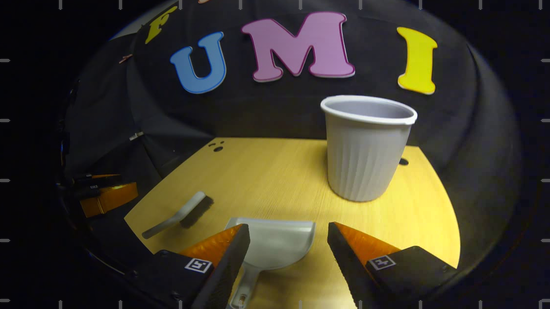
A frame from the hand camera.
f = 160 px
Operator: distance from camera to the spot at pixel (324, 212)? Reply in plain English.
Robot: Looks like 327 mm.
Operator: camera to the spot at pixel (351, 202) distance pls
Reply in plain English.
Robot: The depth is 338 mm.
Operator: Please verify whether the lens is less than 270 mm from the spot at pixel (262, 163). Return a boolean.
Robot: False
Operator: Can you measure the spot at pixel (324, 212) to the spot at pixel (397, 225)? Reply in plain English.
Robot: roughly 186 mm
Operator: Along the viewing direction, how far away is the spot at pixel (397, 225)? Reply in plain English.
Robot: Close to 237 mm.
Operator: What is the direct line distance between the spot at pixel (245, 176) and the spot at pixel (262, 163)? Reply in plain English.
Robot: They're about 81 mm apart.
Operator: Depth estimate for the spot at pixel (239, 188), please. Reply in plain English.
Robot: 443 mm.
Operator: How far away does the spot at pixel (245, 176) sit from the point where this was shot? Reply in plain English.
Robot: It's about 490 mm away.
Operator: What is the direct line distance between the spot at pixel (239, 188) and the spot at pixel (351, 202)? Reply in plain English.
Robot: The distance is about 311 mm.
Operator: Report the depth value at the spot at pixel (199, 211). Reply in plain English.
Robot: Estimated at 375 mm.
